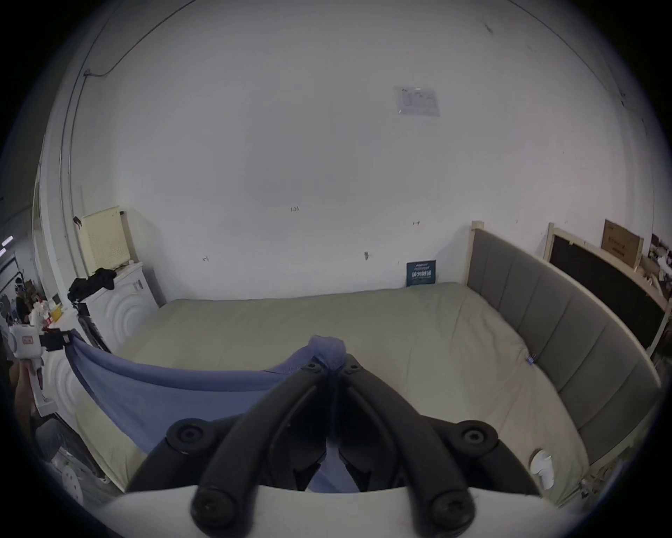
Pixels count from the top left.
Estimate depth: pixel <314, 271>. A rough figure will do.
About 108 centimetres from the camera.
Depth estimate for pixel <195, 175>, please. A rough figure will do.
Looks like 87 centimetres.
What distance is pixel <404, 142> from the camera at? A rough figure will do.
Approximately 79 centimetres.
